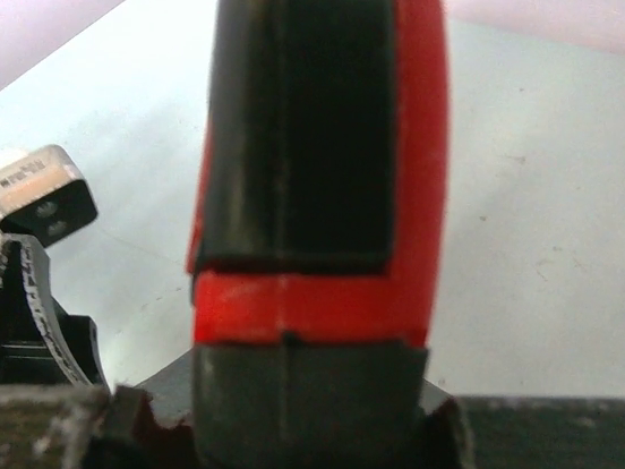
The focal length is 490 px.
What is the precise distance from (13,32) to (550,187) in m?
0.617

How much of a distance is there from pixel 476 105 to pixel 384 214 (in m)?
0.447

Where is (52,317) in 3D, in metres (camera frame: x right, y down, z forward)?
(-0.092, 0.029, 0.167)

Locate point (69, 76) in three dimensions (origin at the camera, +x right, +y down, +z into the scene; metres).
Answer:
(-0.273, -0.177, 0.537)

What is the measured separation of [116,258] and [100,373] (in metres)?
0.149

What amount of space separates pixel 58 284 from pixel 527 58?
1.551ft

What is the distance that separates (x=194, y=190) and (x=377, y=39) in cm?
38.7

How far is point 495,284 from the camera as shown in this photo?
1.114 feet

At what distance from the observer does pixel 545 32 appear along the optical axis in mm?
505

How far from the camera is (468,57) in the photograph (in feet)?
1.628

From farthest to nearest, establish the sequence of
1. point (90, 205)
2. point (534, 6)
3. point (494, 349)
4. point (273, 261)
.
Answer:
point (534, 6), point (494, 349), point (90, 205), point (273, 261)

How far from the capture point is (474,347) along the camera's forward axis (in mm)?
314

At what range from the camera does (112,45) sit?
0.568 m

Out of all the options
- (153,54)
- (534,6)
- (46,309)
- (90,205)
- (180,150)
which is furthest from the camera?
(153,54)

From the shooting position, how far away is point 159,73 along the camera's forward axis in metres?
0.526

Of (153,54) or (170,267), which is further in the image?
(153,54)

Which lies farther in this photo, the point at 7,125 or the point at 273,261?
the point at 7,125

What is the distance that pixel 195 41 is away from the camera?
0.557m

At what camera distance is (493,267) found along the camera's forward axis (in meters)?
0.348

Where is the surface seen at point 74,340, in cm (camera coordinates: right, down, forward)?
(-12.3, 5.4, 24.2)

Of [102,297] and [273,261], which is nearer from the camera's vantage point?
[273,261]

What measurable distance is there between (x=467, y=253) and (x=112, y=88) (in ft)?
1.312

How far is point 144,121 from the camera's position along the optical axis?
47.8 cm
